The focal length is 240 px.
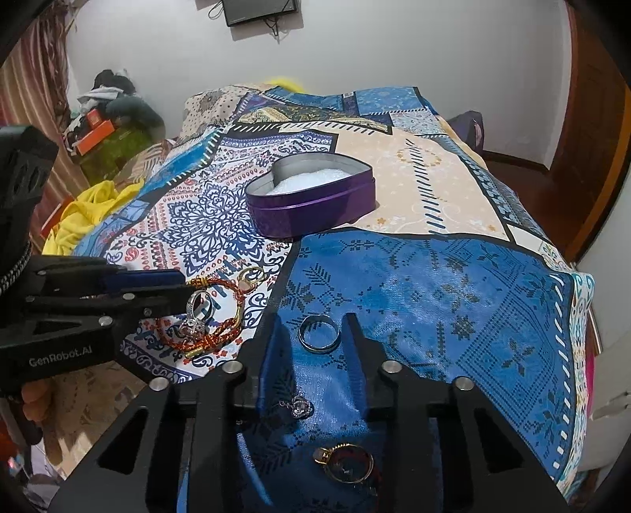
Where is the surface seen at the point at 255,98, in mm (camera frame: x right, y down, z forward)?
(-143, -445, 548)

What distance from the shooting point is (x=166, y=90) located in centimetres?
115.2

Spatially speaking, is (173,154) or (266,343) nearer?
(266,343)

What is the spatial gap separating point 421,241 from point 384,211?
0.046 metres

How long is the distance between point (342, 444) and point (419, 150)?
0.990 feet

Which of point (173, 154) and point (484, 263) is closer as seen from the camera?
point (484, 263)

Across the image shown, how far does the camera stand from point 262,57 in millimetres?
1024

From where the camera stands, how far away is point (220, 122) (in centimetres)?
50.3

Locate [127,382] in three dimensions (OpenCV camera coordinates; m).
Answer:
(-0.103, 0.069, 0.098)

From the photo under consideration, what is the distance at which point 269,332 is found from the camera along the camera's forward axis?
10.2 cm

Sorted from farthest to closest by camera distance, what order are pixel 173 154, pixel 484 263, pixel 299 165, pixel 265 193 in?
pixel 173 154 > pixel 299 165 > pixel 265 193 > pixel 484 263

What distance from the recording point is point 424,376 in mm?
94

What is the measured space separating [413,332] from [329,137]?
0.893 feet

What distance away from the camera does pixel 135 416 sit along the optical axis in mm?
48

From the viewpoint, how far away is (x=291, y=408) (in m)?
0.096

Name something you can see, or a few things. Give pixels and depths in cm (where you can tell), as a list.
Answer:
- plain silver band ring (319, 335)
- patterned quilt (453, 284): 11.7 cm

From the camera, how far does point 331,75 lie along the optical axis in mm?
1098

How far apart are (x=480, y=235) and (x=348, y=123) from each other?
0.252 metres
